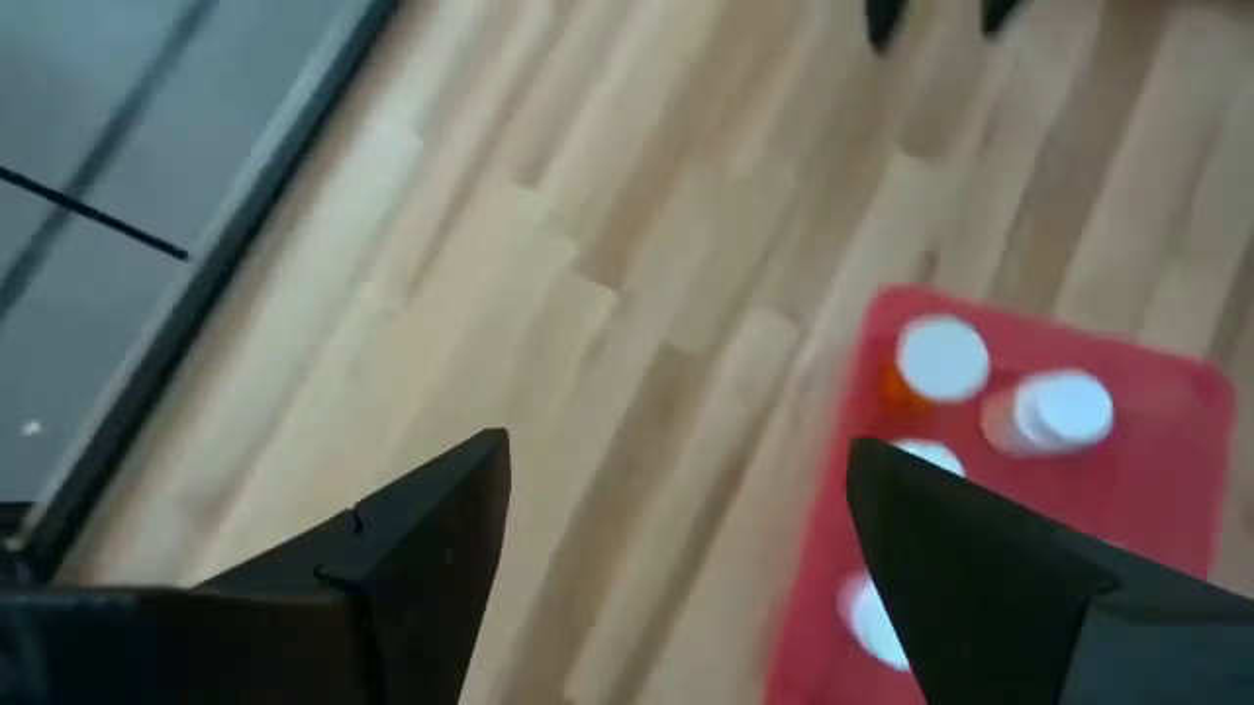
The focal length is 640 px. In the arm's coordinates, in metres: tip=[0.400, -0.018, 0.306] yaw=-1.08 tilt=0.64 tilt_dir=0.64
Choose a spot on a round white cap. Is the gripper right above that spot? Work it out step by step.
Round white cap: at (865, 610)
Going straight down, the gripper lands at: (703, 522)
Error right in the image ≈ 0.093 m
Error up in the image ≈ -0.052 m
Image right, in the arm's axes = (cos(yaw), sin(yaw)) = (cos(-1.08), sin(-1.08)) = (0.471, -0.882)
Image up, in the arm's axes = (-sin(yaw), cos(yaw)) = (0.882, 0.471)
Move = error right × image right + error up × image up = 0.093 × (0.471, -0.882) + (-0.052) × (0.882, 0.471) = (-0.002, -0.107) m
New position = tip + move = (0.400, -0.018) + (-0.002, -0.107) = (0.398, -0.125) m
Length of the move = √((-0.002)² + (-0.107)²) = 0.107 m
Lined up (within 0.02 m)? 0.107 ≥ 0.02, so no
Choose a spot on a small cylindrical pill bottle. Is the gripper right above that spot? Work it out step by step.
Small cylindrical pill bottle: at (1047, 418)
Going straight down, the gripper lands at: (703, 522)
Error right in the image ≈ 0.180 m
Error up in the image ≈ 0.048 m
Image right, in the arm's axes = (cos(yaw), sin(yaw)) = (cos(-1.08), sin(-1.08)) = (0.471, -0.882)
Image up, in the arm's axes = (-sin(yaw), cos(yaw)) = (0.882, 0.471)
Move = error right × image right + error up × image up = 0.180 × (0.471, -0.882) + 0.048 × (0.882, 0.471) = (0.127, -0.136) m
New position = tip + move = (0.400, -0.018) + (0.127, -0.136) = (0.527, -0.154) m
Length of the move = √(0.127² + (-0.136)²) = 0.186 m
Lined up (within 0.02 m)? 0.186 ≥ 0.02, so no
